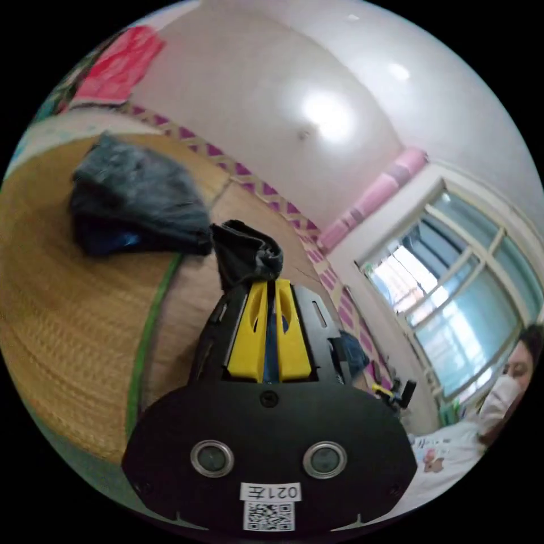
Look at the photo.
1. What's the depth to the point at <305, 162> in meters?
1.59 metres
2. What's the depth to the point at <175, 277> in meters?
0.34 metres
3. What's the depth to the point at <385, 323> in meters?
1.30 metres
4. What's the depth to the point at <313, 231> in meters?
2.28 metres
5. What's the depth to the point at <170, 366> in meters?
0.21 metres
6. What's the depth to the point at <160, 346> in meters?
0.22 metres
